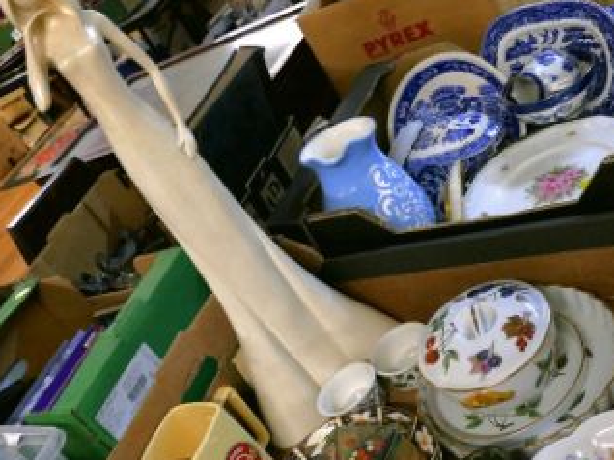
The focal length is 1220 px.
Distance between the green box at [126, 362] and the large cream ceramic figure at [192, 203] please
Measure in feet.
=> Close to 0.7ft.
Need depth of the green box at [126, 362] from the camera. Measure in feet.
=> Close to 4.4ft.
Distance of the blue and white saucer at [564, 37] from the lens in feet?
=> The blue and white saucer at [564, 37] sits about 4.8ft away.
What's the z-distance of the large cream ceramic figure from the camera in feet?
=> That's 4.0ft.
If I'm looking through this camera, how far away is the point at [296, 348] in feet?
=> Somewhere near 4.3ft.
